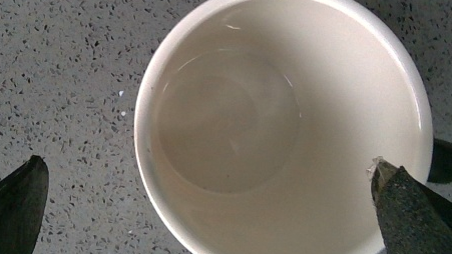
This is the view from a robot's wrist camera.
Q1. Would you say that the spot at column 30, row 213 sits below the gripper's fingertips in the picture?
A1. Yes.

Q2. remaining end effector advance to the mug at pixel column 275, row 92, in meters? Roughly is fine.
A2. 0.10m from the fingertips.

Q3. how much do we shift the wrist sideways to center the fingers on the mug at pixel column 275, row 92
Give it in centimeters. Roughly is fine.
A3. Roughly 4cm right for the mug at pixel column 275, row 92.

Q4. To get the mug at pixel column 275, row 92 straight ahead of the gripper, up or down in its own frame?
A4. Move down.

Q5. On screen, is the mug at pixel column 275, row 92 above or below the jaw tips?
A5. In the shot, the mug at pixel column 275, row 92 is above the jaw tips.

